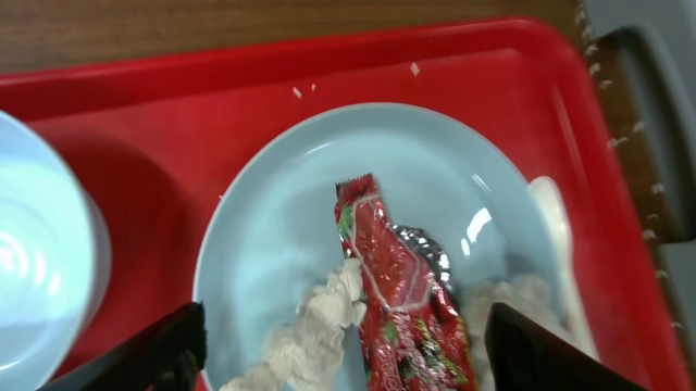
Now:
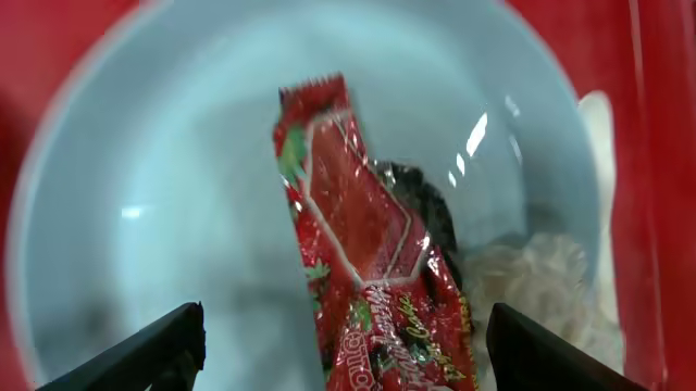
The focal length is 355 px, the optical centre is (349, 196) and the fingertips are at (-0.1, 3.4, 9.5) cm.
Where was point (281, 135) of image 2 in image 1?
[338, 209]
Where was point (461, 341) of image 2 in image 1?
[463, 352]
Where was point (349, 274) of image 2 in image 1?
[381, 302]
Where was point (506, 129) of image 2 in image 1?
[483, 204]
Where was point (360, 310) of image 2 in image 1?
[389, 329]
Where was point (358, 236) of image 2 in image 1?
[385, 275]
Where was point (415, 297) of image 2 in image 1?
[427, 318]
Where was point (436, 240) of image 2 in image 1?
[438, 277]
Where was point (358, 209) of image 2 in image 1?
[384, 256]
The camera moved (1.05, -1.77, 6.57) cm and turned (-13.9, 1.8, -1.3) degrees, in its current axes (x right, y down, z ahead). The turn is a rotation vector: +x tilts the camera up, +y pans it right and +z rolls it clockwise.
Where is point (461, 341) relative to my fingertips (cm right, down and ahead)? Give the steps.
In image 1: (463, 352)
Lens distortion: small
Without the rotation = (463, 352) rotated by (13.9, -1.8, 1.3) degrees = (441, 259)
Disparity in y = 259 - 341 = -82 px
Pixels from centre = 259 - 196 = 63 px
Depth = (focal length * move down - pixels from centre * move ahead) / disparity = (355 * (-1.77) - 63 * 6.57) / (-82) = (-628.35 - 413.91) / (-82) = -1042.26 / (-82) = 12.7 cm
Right of the camera = (x - centre x) * depth / focal length = (461 - 349) * 12.7 / 355 = 4.0 cm
Down from the camera = (y - centre y) * depth / focal length = (341 - 196) * 12.7 / 355 = 5.2 cm
Offset = (right, down, depth) - fingertips = (4.0, 5.2, 12.7) - (-0.1, 3.4, 9.5) = (4.1, 1.8, 3.2) cm
Would the fingertips close on that exact spot? no
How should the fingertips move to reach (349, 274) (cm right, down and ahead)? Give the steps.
In image 1: (381, 302)
Lens distortion: small
Without the rotation = (381, 302) rotated by (13.9, -1.8, 1.3) degrees = (367, 213)
Disparity in y = 213 - 274 = -61 px
Pixels from centre = 213 - 196 = 17 px
Depth = (focal length * move down - pixels from centre * move ahead) / disparity = (355 * (-1.77) - 17 * 6.57) / (-61) = (-628.35 - 111.69) / (-61) = -740.04 / (-61) = 12.1 cm
Right of the camera = (x - centre x) * depth / focal length = (349 - 349) * 12.1 / 355 = 0.0 cm
Down from the camera = (y - centre y) * depth / focal length = (274 - 196) * 12.1 / 355 = 2.7 cm
Offset = (right, down, depth) - fingertips = (0.0, 2.7, 12.1) - (-0.1, 3.4, 9.5) = (0.1, -0.7, 2.6) cm
Would the fingertips close on that exact spot? no
